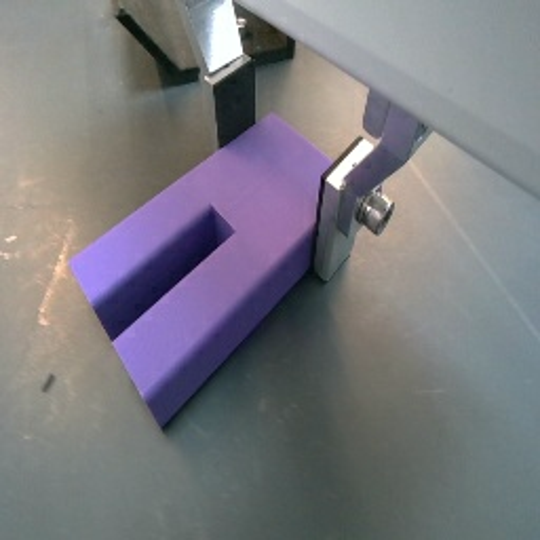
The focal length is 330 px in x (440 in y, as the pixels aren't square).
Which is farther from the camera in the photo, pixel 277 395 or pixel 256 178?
pixel 256 178

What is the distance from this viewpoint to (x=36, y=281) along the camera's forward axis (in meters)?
0.134

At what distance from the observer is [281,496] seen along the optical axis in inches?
3.86

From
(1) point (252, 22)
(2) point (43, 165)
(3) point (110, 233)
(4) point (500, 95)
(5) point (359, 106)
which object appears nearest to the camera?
(4) point (500, 95)

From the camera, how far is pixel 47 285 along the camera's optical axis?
0.133m

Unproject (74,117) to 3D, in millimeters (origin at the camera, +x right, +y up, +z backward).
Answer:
(-109, 66, -188)

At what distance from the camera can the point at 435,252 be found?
14.3cm

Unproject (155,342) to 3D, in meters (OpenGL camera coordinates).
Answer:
(-0.036, -0.018, -0.110)

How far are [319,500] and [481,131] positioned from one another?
0.083 meters

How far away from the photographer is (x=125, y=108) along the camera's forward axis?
19.2 cm

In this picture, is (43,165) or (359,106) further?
(359,106)

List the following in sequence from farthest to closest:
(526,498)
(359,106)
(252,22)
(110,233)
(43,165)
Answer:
(252,22), (359,106), (43,165), (110,233), (526,498)

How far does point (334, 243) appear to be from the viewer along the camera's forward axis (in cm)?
12.9

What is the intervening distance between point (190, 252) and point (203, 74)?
0.059m

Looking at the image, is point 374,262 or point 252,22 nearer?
point 374,262

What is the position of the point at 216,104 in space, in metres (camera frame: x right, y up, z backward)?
(-0.021, 0.055, -0.146)

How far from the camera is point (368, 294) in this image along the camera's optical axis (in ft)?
0.434

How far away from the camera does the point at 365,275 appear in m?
0.136

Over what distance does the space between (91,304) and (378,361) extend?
105 millimetres

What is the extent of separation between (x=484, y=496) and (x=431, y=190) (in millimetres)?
103

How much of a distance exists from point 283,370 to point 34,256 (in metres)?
0.113

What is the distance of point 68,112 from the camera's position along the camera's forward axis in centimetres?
19.0
